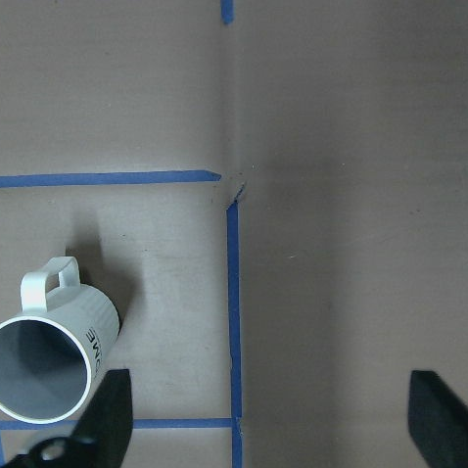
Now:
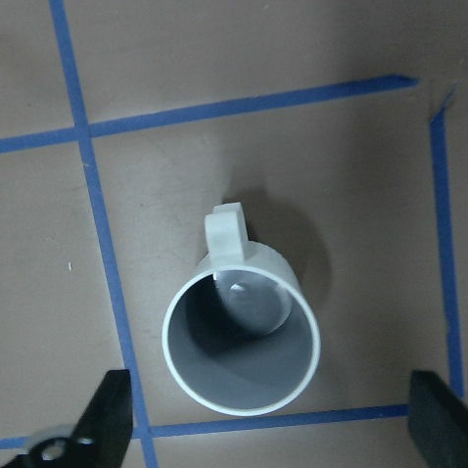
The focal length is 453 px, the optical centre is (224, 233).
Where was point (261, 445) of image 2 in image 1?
hidden
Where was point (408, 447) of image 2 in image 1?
[201, 454]
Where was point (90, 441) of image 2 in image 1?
on the gripper
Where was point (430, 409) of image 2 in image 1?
on the gripper
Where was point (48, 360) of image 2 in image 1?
out of view
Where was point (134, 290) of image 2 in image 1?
out of view
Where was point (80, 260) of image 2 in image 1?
out of view
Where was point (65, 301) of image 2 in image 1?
out of view
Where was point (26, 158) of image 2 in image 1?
out of view
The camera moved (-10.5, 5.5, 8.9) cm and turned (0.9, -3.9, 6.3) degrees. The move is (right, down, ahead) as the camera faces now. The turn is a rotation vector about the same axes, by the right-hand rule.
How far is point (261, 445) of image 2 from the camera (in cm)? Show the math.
Match in image 1: hidden, so can't triangulate
Depth by eye: about 34.0 cm
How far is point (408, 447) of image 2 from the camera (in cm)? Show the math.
Match in image 1: (201, 454)
Lens distortion: small
With the camera's turn undone = (201, 454) rotated by (-0.9, 3.9, -6.3) degrees = (257, 463)
Parallax in x = 257 - 408 = -151 px
Pixels from centre = 257 - 224 = 33 px
Depth = (focal length * move right - pixels from centre * move ahead) / parallax = (453 * (-10.5) - 33 * 8.9) / (-151) = (-4756.5 - 293.7) / (-151) = -5050.2 / (-151) = 33.4 cm
